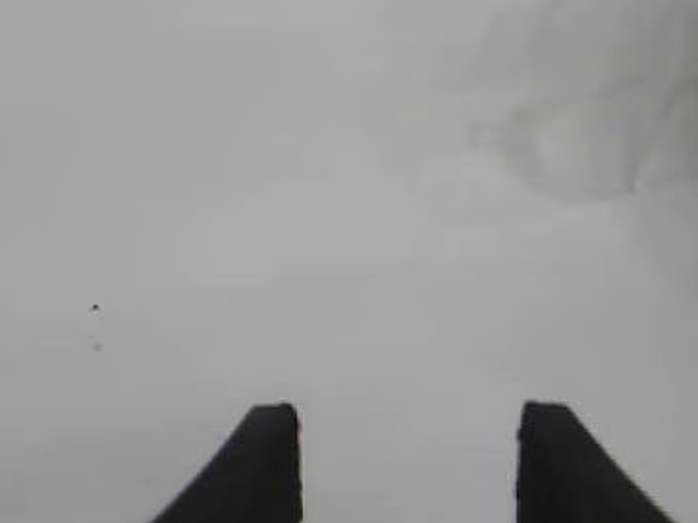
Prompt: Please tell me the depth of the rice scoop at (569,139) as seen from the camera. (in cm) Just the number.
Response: 45.0

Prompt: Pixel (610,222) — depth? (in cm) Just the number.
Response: 42.3

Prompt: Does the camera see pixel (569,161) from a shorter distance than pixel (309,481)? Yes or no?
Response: No.

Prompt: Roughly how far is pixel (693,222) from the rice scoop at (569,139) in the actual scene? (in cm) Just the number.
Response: 6.8

